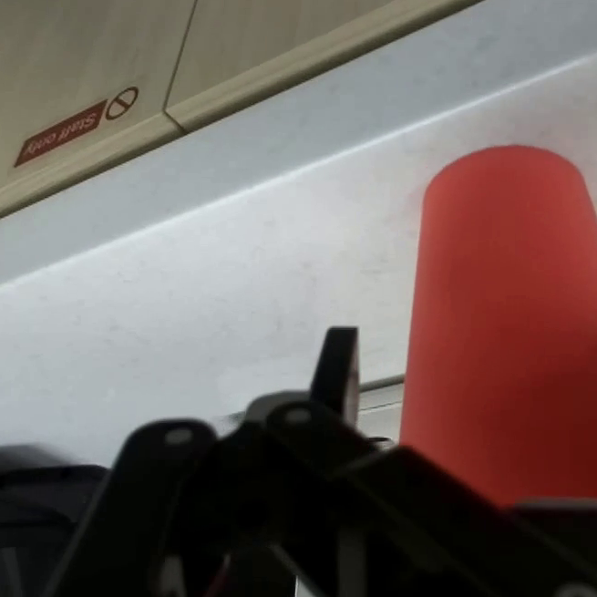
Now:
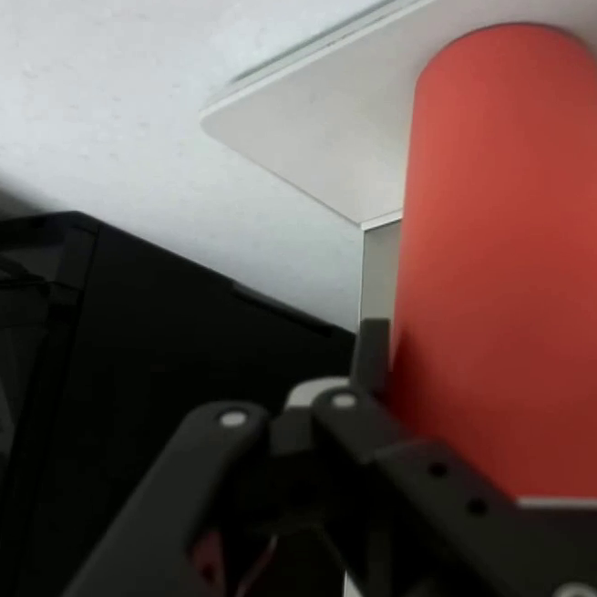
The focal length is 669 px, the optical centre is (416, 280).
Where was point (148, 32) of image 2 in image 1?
[183, 396]
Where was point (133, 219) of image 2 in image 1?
hidden
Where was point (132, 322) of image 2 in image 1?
hidden
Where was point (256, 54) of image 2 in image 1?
hidden
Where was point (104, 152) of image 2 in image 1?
hidden
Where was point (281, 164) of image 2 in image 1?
hidden
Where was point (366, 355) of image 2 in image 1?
on the gripper
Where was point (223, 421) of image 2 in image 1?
on the gripper
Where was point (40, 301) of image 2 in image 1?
[64, 536]
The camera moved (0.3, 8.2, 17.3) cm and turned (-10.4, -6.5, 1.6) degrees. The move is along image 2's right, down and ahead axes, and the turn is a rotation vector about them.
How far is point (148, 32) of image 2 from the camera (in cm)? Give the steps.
Match in image 1: (183, 396)
Lens distortion: small
Corrected for the turn = (183, 396) rotated by (10.4, 6.5, -1.6) degrees = (270, 277)
Disparity in y = 277 - 32 = 245 px
Pixels from centre = 277 - 280 = -3 px
Depth = (focal length * move down - pixels from centre * move ahead) / disparity = (669 * 8.2 - (-3) * 17.3) / 245 = (5485.8 - (-51.9)) / 245 = 5537.7 / 245 = 22.6 cm
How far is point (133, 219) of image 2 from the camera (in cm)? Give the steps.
Match in image 1: hidden, so can't triangulate
Estimated depth: about 34.7 cm
